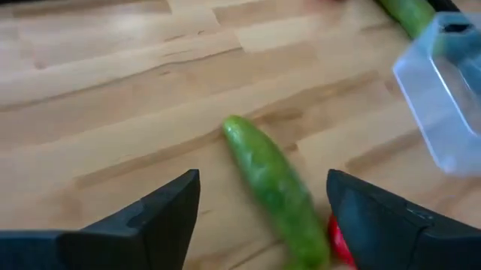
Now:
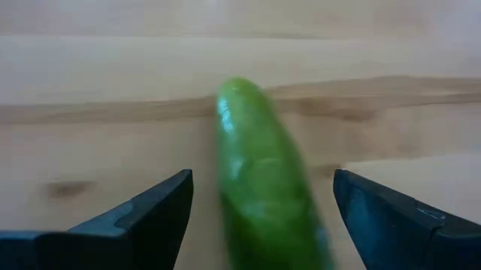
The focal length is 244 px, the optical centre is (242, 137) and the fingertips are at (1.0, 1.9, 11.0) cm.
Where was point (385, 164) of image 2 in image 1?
[315, 138]
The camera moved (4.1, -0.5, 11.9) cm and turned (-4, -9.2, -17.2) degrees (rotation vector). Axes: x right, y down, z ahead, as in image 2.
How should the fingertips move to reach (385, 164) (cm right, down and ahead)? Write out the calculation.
In image 1: (315, 138)
Lens distortion: small
Without the rotation = (315, 138) rotated by (4, 9.2, 17.2) degrees = (358, 150)
Parallax in x = 358 - 385 = -27 px
Pixels from centre = 358 - 242 = 116 px
Depth = (focal length * move right - pixels from centre * move ahead) / parallax = (244 * 4.1 - 116 * 11.9) / (-27) = (1000.4 - 1380.4) / (-27) = -380 / (-27) = 14.1 cm
Right of the camera = (x - centre x) * depth / focal length = (385 - 242) * 14.1 / 244 = 8.3 cm
Down from the camera = (y - centre y) * depth / focal length = (164 - 137) * 14.1 / 244 = 1.6 cm
From the fingertips = (right, down, depth) - fingertips = (8.3, 1.6, 14.1) - (1.0, 1.9, 11.0) = (7.3, -0.3, 3.1) cm
Between the fingers? no
